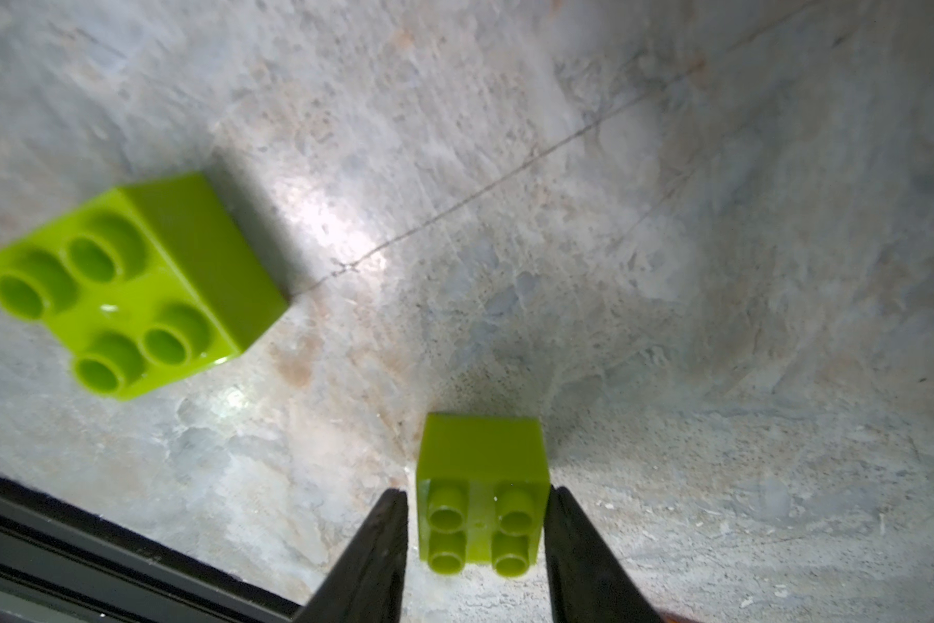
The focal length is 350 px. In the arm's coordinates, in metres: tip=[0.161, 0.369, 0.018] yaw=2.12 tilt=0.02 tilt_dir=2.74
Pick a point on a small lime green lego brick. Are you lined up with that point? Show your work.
Small lime green lego brick: at (481, 452)
Going straight down, the gripper lands at: (471, 507)
Gap right in the picture ≈ 0.003 m
Gap up in the picture ≈ 0.018 m
Picture right, in the arm's axes = (cos(yaw), sin(yaw)) = (cos(2.12), sin(2.12)) = (-0.522, 0.853)
Picture up, in the arm's axes = (-sin(yaw), cos(yaw)) = (-0.853, -0.522)
Move = gap right × picture right + gap up × picture up = 0.003 × (-0.522, 0.853) + 0.018 × (-0.853, -0.522) = (-0.017, -0.007) m
New position = tip + move = (0.161, 0.369) + (-0.017, -0.007) = (0.144, 0.362) m
Length of the move = √((-0.017)² + (-0.007)²) = 0.018 m
Lined up (within 0.02 m)? 0.018 < 0.02, so yes
